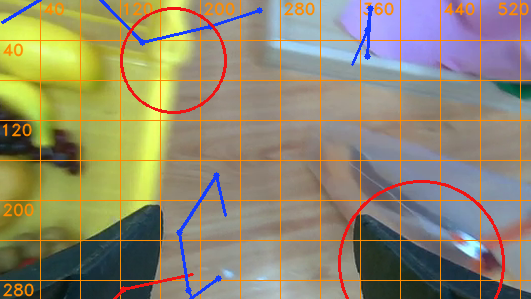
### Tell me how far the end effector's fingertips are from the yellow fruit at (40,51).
366mm

